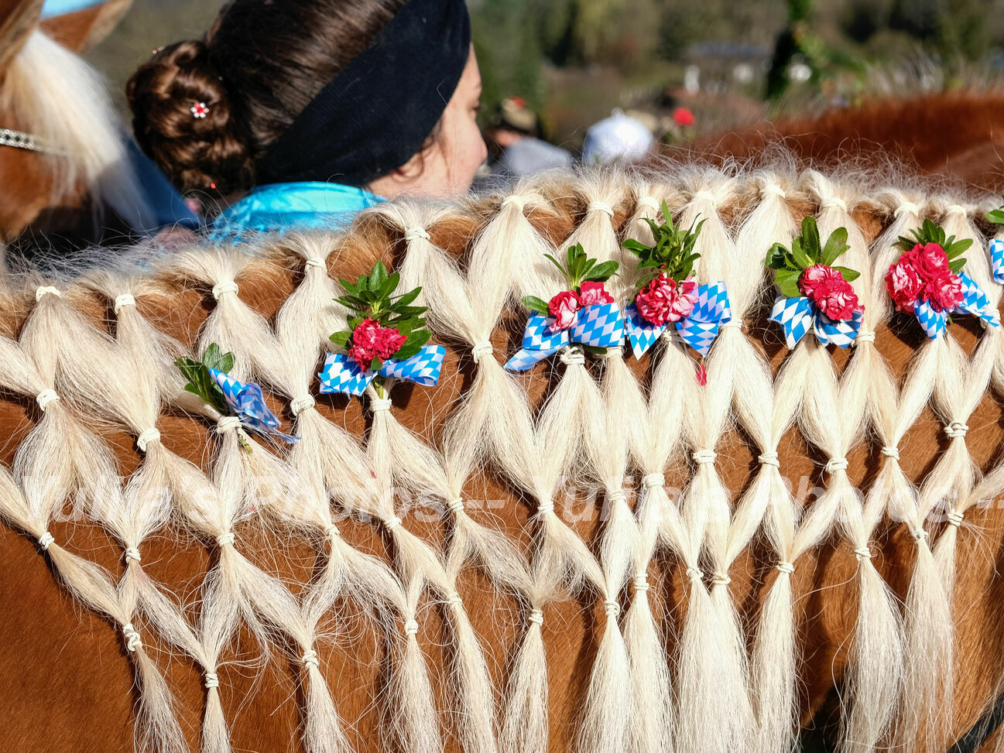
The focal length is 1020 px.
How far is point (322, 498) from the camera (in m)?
0.594
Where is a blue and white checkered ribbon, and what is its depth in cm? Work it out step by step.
Location: (390, 368)
Opposite edges: (320, 378), (443, 361)
Size in the image = √((443 − 320)² + (378 − 361)²) = 124 px
Real size ≈ 7.4 cm
Distance = focal length × real size ÷ size in the image = 1020 × 7.4 ÷ 124 = 60.9 cm
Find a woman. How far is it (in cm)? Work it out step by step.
Location: (317, 97)
Opposite edges: (139, 142), (474, 55)
Size in the image = √((474 − 139)² + (142 − 55)²) = 346 px
Real size ≈ 28.4 cm
Distance = focal length × real size ÷ size in the image = 1020 × 28.4 ÷ 346 = 83.7 cm
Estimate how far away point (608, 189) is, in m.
0.651
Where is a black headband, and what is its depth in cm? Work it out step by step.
Location: (381, 97)
Opposite edges: (296, 181), (464, 1)
Size in the image = √((464 − 296)² + (181 − 1)²) = 246 px
Real size ≈ 20.2 cm
Distance = focal length × real size ÷ size in the image = 1020 × 20.2 ÷ 246 = 83.8 cm
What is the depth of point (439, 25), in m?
0.853
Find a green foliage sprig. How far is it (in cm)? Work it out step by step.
Location: (383, 311)
Opposite edges: (338, 280), (426, 343)
Size in the image = √((426 − 338)² + (343 − 280)²) = 108 px
Real size ≈ 6.4 cm
Distance = focal length × real size ÷ size in the image = 1020 × 6.4 ÷ 108 = 60.4 cm
